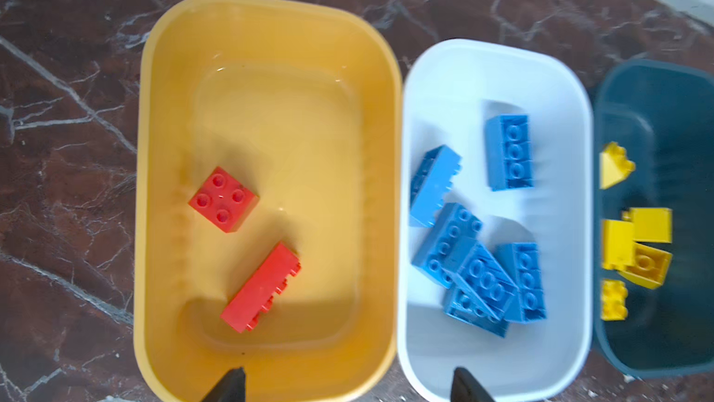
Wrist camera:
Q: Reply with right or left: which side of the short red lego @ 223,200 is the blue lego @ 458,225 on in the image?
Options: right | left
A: right
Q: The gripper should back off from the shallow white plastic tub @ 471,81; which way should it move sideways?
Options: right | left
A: left
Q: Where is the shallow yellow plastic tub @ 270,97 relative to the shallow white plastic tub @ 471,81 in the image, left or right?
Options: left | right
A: left
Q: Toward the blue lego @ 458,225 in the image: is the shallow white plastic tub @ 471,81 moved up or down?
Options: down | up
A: down
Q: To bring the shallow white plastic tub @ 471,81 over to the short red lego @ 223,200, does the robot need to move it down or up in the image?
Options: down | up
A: down
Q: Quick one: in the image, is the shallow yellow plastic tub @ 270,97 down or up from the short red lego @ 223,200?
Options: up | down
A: up
